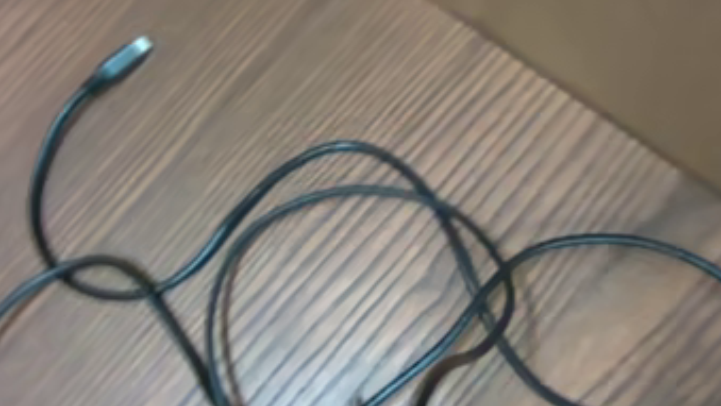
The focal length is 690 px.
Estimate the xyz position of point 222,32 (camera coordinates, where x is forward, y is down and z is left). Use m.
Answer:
(0.384, -0.093, 0.075)

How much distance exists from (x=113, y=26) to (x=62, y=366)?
0.188 meters

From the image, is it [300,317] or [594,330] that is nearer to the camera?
[594,330]

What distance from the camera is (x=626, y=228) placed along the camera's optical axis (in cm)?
31.5

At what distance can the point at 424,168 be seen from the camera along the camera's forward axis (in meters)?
0.341

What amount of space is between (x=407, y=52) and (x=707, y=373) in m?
0.210

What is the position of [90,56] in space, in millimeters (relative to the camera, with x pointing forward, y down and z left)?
(396, -82, 150)

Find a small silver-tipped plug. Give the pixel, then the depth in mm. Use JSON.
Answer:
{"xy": [130, 54], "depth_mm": 384}

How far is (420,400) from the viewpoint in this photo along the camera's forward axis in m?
0.311

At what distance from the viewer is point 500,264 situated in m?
0.320

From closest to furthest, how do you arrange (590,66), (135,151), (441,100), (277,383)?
1. (590,66)
2. (277,383)
3. (441,100)
4. (135,151)

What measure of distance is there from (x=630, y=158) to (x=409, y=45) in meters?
0.126

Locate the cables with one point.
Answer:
[479,296]

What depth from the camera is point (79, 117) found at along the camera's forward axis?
38.5 centimetres

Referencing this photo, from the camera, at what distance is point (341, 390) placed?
319mm

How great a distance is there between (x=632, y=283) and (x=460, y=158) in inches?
3.95

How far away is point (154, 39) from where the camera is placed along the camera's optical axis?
391mm

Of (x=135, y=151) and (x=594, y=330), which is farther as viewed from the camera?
(x=135, y=151)

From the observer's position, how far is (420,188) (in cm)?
33.8
